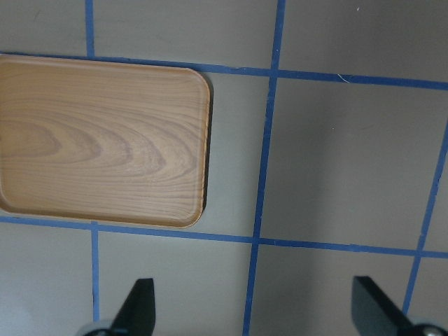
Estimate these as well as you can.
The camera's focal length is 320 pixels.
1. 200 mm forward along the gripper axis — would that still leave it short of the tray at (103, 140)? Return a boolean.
True
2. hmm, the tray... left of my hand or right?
left
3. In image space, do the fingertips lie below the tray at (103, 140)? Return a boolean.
True
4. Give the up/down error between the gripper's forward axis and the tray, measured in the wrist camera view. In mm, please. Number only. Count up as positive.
+64
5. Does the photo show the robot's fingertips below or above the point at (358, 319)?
Above
